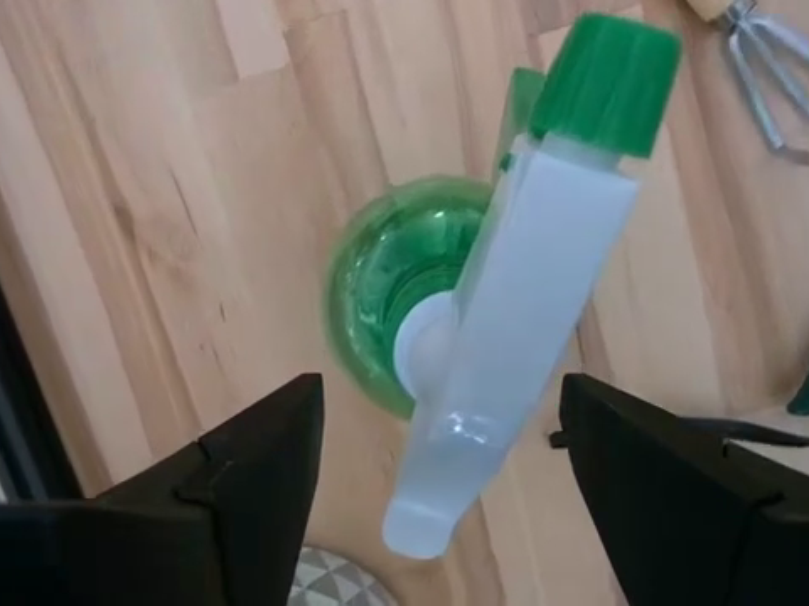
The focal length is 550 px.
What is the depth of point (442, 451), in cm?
9.1
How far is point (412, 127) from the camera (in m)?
0.22
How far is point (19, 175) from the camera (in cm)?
23.4
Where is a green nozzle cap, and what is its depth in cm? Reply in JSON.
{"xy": [600, 108], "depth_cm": 6.4}
